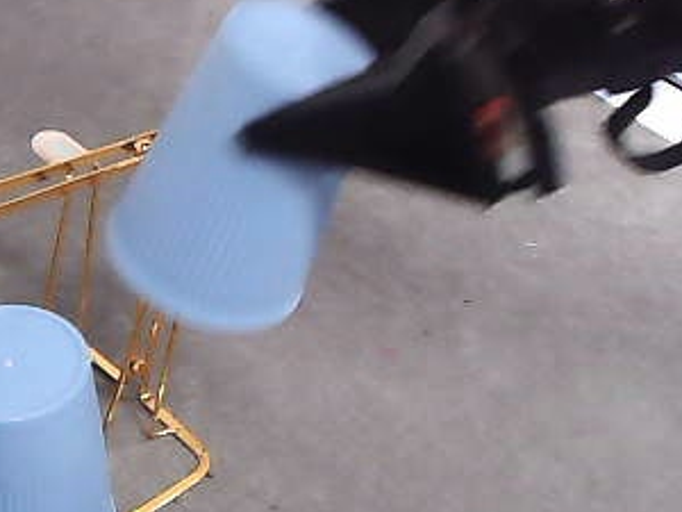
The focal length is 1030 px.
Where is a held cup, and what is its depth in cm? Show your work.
Location: (228, 176)
Endpoints: (174, 320), (327, 14)
Span in pixels = sqrt((327 - 174)**2 + (320 - 14)**2) = 342 px
True span ~ 11.9 cm
Depth = focal length * true span / span in pixels = 1030 * 11.9 / 342 = 35.8 cm
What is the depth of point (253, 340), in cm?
63.8
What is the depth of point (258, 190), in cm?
34.4
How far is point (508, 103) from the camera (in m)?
0.312
